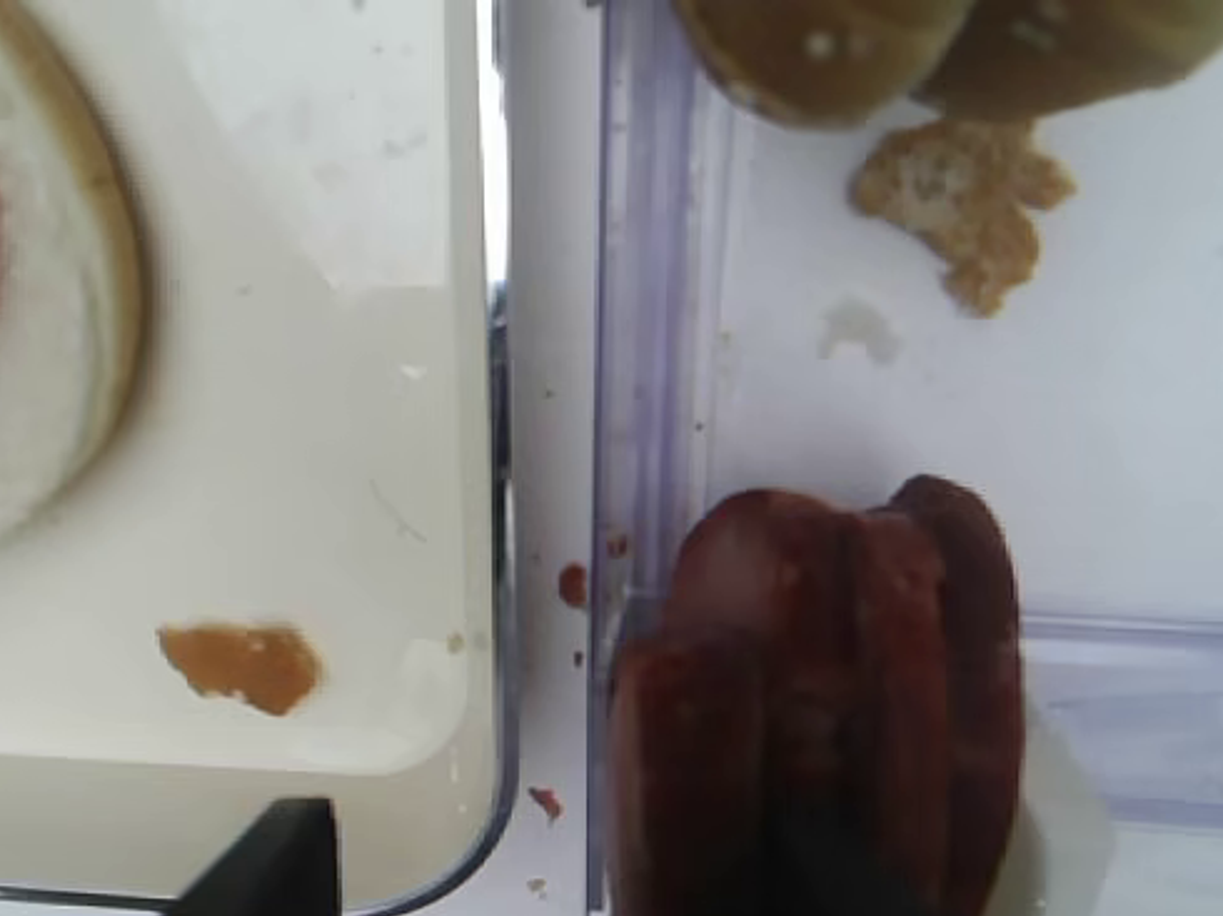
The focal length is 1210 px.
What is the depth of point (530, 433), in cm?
17.8
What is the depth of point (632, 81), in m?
0.16
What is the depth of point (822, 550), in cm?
13.7
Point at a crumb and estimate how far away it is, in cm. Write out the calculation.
Position in the image: (949, 180)
Endpoints: (905, 130), (1038, 251)
Span in pixels = sqrt((1038 - 905)^2 + (251 - 130)^2) = 180 px
Physical span: about 2.4 cm
Depth = focal length * physical span / span in pixels = 1210 * 2.4 / 180 = 16.1 cm
